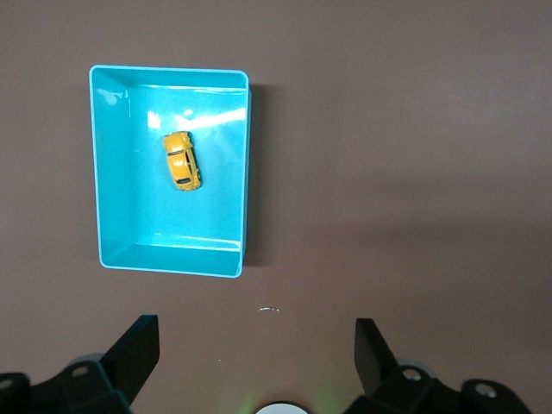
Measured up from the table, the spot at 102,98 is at 7.1 cm.
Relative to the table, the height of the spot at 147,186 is 0.0 cm.
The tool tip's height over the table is 46.3 cm.
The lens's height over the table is 60.8 cm.
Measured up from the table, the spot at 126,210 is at 3.1 cm.
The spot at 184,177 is 2.6 cm above the table.
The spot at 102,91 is 7.0 cm above the table.
